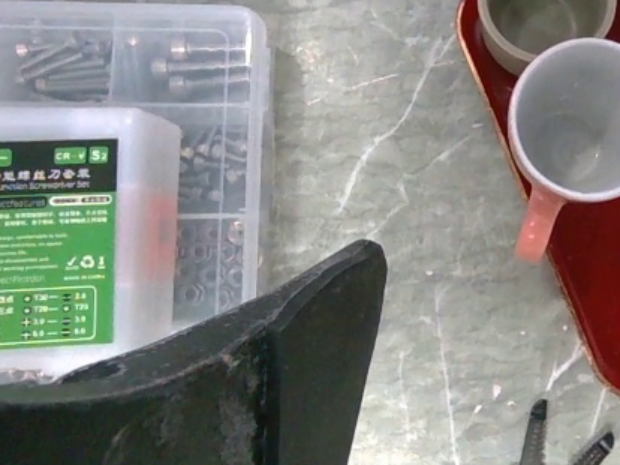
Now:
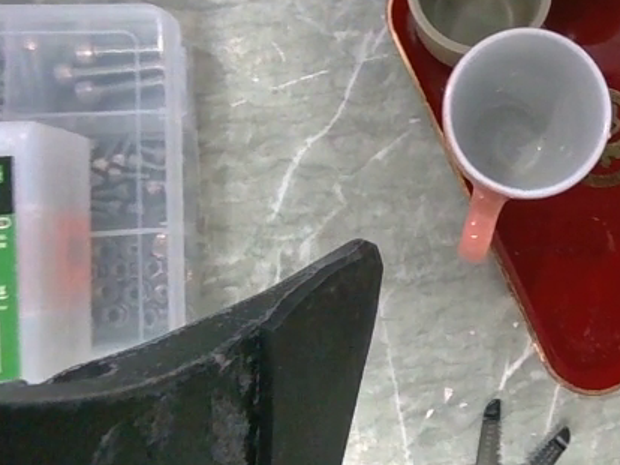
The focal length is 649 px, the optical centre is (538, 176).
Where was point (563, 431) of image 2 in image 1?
[607, 435]
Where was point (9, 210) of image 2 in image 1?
[112, 188]
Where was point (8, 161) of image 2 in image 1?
[114, 143]
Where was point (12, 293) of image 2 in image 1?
[110, 264]
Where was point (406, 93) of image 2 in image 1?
[470, 99]
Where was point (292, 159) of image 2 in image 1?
[361, 157]
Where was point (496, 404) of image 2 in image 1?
[543, 404]
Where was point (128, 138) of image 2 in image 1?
[212, 130]
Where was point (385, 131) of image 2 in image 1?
[449, 134]
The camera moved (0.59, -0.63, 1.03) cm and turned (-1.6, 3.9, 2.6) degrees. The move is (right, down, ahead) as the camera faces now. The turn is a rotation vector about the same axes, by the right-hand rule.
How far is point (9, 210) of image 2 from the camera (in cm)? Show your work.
In image 1: (112, 188)
Lens distortion: too large to triangulate
Estimated depth ≈ 23.1 cm
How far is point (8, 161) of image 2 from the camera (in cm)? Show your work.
In image 1: (114, 143)
Lens distortion: too large to triangulate
Estimated depth ≈ 23.3 cm
